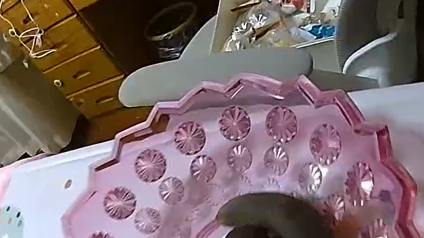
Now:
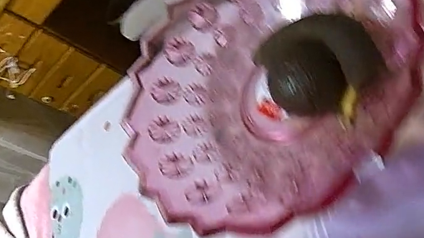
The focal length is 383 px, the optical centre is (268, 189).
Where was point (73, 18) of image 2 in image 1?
[112, 19]
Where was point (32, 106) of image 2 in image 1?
[42, 82]
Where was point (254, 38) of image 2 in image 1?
[231, 184]
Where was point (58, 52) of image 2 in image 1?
[84, 44]
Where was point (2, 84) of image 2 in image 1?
[22, 49]
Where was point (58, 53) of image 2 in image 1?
[84, 45]
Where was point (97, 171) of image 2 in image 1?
[42, 225]
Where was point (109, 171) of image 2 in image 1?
[51, 234]
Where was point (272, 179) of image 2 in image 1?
out of view
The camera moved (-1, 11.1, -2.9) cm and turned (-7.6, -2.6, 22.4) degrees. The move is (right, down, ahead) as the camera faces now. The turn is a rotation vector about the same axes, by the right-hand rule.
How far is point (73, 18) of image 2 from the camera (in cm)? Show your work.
Match in image 1: (112, 19)
Lens distortion: too large to triangulate
Estimated depth ≈ 118.3 cm
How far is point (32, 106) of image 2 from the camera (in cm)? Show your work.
Match in image 1: (42, 82)
Lens distortion: too large to triangulate
Estimated depth ≈ 134.7 cm
